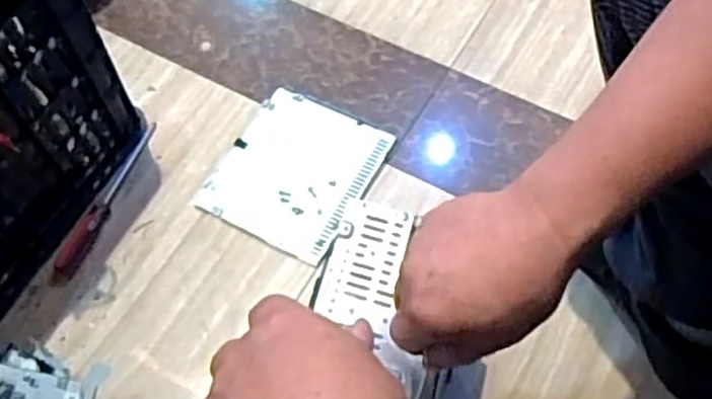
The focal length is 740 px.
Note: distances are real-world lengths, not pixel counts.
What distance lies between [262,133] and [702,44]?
22.39 inches

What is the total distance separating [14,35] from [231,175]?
10.86 inches

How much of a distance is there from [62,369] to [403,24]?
0.549 metres

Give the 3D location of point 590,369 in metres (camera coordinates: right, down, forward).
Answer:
(0.221, 0.160, 0.702)

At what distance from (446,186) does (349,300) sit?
30.3 cm

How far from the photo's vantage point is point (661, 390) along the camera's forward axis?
2.271ft

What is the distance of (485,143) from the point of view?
82.9cm

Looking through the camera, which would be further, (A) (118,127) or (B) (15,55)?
(A) (118,127)

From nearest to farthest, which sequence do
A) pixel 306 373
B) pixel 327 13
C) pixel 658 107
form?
pixel 306 373 → pixel 658 107 → pixel 327 13

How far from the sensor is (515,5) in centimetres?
93.4

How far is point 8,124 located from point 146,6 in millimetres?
348

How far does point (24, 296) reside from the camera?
76.9 cm

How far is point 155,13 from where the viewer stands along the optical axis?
0.954 m

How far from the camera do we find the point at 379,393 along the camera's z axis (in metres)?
0.263

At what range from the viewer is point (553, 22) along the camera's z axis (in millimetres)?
911

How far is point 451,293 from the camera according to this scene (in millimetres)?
389

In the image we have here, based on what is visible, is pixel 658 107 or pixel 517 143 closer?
pixel 658 107

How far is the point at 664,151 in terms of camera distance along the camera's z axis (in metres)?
0.359

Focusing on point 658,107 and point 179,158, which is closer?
point 658,107

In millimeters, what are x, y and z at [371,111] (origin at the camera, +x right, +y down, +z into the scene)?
(18, -101, 859)

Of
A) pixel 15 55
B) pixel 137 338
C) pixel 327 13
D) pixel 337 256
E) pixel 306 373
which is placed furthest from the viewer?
pixel 327 13

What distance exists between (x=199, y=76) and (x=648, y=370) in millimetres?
593

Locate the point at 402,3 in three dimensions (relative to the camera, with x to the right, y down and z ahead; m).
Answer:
(0.058, -0.247, 0.937)
